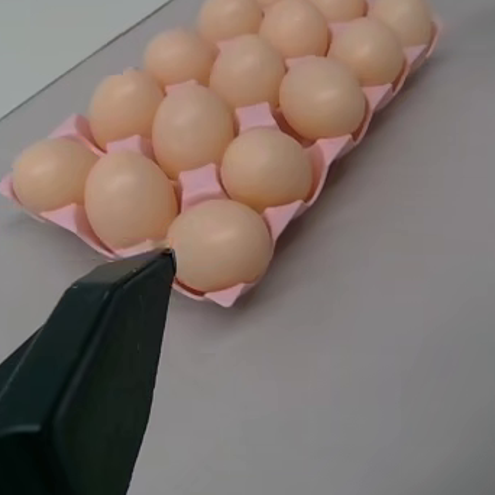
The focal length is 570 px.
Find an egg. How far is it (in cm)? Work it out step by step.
Location: (129, 200)
Edges: (118, 152), (140, 242)
Apparent size = sqrt((140 - 118)^2 + (242 - 152)^2) = 93 px
True size ≈ 4.0 cm
Distance from the camera = focal length * true size / apparent size = 570 * 4.0 / 93 = 24.5 cm
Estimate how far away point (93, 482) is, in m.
0.07
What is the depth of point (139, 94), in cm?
27.0
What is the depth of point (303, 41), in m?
0.30
